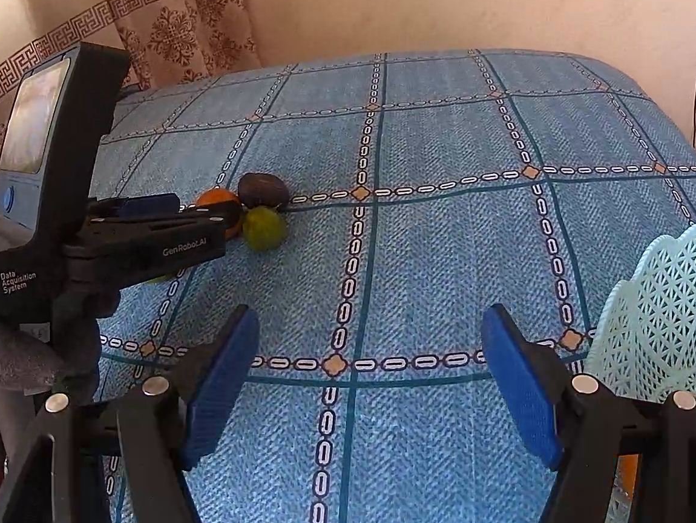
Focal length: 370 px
1. Depth estimate for the orange at (218, 193), please.
(A) 12.4 centimetres (B) 6.1 centimetres (C) 25.3 centimetres (D) 3.0 centimetres
C
2. Grasp planning: width of the green fruit at (265, 229)?
(A) 4.8 centimetres (B) 7.5 centimetres (C) 3.0 centimetres
C
3. closer one? the green fruit at (265, 229) / the bedspread at (372, 469)
(A) the bedspread (B) the green fruit
A
4. Determine the distance from the bedspread at (372, 469) to the basket at (675, 343).
(A) 33.6 centimetres (B) 8.5 centimetres (C) 66.8 centimetres (D) 16.9 centimetres
D
